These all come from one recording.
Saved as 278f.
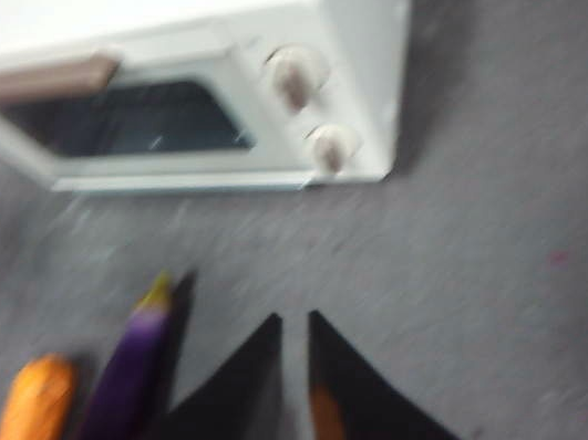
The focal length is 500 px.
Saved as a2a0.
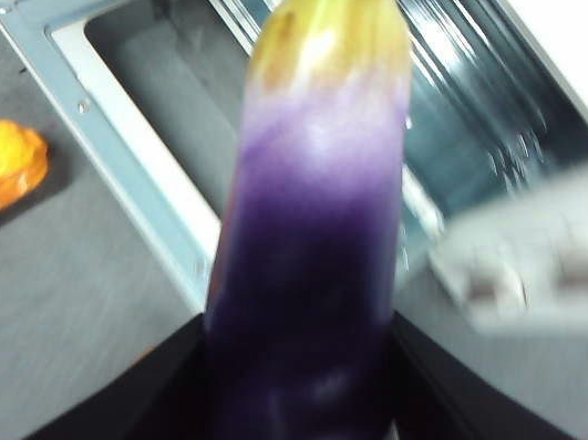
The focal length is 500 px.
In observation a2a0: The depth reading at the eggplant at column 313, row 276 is 4.0 inches.
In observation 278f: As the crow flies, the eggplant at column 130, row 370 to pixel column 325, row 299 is 6.2 inches.
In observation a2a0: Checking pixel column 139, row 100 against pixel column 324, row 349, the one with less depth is pixel column 324, row 349.
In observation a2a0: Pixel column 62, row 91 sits 11.6 inches from the camera.
